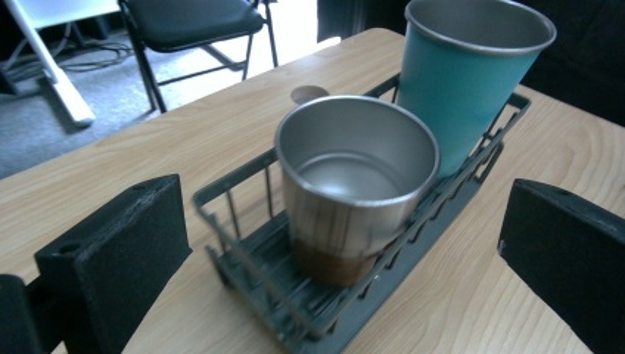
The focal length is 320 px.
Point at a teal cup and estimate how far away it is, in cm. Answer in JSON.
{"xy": [465, 73], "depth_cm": 17.7}
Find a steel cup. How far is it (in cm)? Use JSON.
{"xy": [354, 191], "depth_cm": 19.8}
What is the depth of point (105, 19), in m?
1.69
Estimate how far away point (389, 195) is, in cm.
19.4
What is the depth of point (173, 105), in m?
1.36
